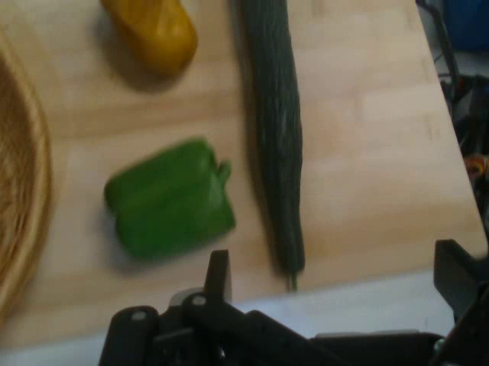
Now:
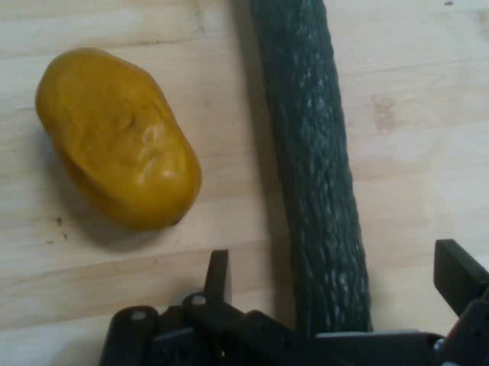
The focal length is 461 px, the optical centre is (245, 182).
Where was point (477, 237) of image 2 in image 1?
[376, 82]
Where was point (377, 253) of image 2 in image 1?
[311, 93]
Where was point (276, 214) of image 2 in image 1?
[246, 71]
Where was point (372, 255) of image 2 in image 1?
[308, 94]
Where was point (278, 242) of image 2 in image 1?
[248, 88]
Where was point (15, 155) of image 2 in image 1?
[80, 37]
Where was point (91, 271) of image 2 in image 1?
[132, 105]
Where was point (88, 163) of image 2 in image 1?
[131, 21]
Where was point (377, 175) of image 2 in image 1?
[312, 46]
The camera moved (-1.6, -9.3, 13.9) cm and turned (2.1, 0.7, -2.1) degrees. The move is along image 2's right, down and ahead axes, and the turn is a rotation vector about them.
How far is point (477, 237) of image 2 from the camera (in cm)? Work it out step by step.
In image 1: (376, 82)
Lens distortion: small
Corrected for the turn = (376, 82) rotated by (-2.1, -0.7, 2.1) degrees = (372, 105)
Shift in y = 105 − 237 = -132 px
Pixels from centre = 105 − 182 = -77 px
Depth = (focal length × move down − pixels from centre × move ahead) ÷ shift = (461 × (-9.3) − (-77) × 13.9) ÷ (-132) = (-4287.3 − (-1070.3)) ÷ (-132) = -3217 ÷ (-132) = 24.4 cm
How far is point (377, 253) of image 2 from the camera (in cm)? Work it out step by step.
In image 1: (311, 93)
Lens distortion: small
Corrected for the turn = (311, 93) rotated by (-2.1, -0.7, 2.1) degrees = (308, 113)
Shift in y = 113 − 253 = -140 px
Pixels from centre = 113 − 182 = -69 px
Depth = (focal length × move down − pixels from centre × move ahead) ÷ shift = (461 × (-9.3) − (-69) × 13.9) ÷ (-140) = (-4287.3 − (-959.1)) ÷ (-140) = -3328.2 ÷ (-140) = 23.8 cm
